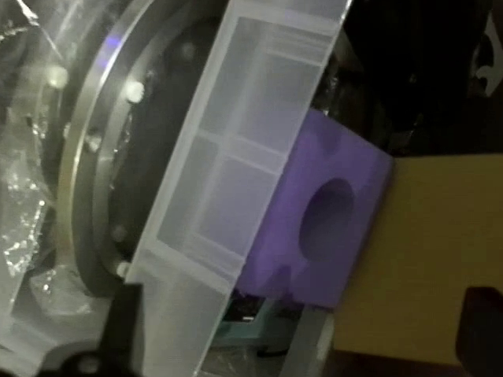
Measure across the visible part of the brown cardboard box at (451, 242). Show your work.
Actual span ≈ 9.9 cm
Endpoints: (442, 364), (458, 156)
Span in pixels = √((458 - 442)² + (364 - 156)²) = 209 px
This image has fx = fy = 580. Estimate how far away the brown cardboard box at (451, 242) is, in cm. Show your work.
Depth = focal length × actual span / span in pixels = 580 × 9.9 / 209 = 27.5 cm
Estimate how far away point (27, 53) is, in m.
0.23
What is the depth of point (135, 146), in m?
0.27
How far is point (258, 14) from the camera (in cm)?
21.8
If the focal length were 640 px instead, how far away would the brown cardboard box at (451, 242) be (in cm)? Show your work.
Depth = focal length × actual span / span in pixels = 640 × 9.9 / 209 = 30.3 cm
